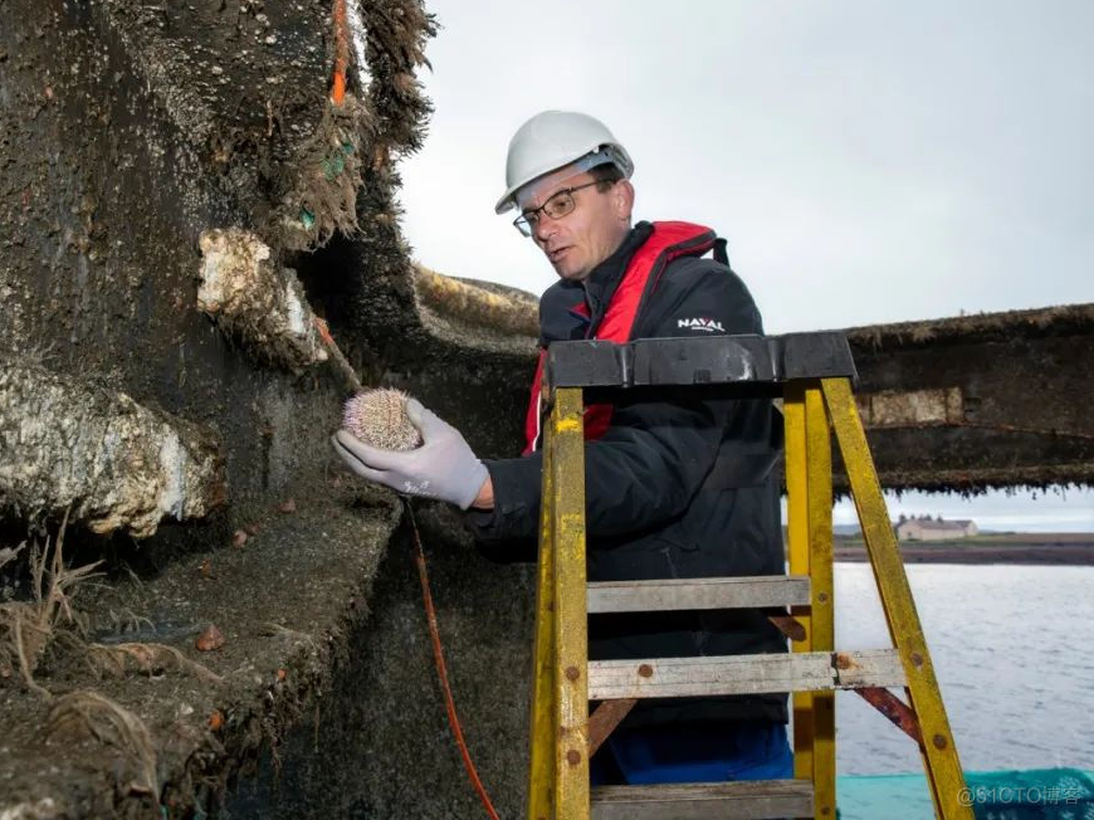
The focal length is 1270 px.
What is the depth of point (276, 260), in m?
2.258
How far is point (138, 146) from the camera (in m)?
1.968
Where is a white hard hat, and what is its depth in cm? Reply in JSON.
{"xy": [556, 150], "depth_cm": 232.2}
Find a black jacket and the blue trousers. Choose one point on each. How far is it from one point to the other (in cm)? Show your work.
Black jacket: at (664, 483), depth ~ 186.2 cm
Blue trousers: at (692, 753), depth ~ 195.5 cm
Gap in the image plane ~ 42.7 cm
Depth gap = 195.5 - 186.2 = 9.3 cm
Straight-line distance = sqrt(gap in the image plane**2 + depth gap**2) = sqrt(42.7**2 + 9.3**2) = 43.7 cm
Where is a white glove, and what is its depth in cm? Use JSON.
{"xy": [419, 463], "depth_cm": 199.6}
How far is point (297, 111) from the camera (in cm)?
216.0
